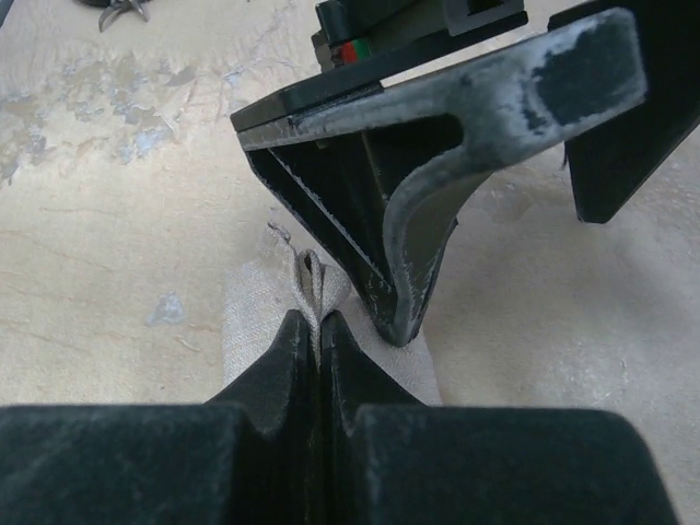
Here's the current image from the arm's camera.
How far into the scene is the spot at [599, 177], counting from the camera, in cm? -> 17.7 centimeters
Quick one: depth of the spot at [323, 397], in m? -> 0.090 meters
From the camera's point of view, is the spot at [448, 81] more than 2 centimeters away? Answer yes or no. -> yes
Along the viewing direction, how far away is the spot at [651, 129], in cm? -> 15.4 centimeters
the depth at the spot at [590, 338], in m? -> 0.173 meters
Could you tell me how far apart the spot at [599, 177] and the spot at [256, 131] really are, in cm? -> 12.9 centimeters
